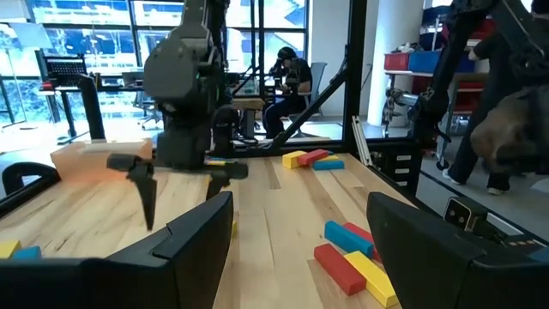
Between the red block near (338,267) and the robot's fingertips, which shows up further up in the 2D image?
The robot's fingertips
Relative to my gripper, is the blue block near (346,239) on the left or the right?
Right
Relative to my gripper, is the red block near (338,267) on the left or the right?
Right
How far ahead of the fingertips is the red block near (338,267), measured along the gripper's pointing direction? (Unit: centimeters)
Approximately 16.9 centimeters
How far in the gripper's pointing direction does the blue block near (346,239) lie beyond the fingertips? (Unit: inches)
Approximately 8.7 inches
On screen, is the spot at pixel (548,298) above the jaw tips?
No
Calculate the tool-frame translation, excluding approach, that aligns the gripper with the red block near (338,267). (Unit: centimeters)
Right: 6.2 centimeters / down: 18.0 centimeters
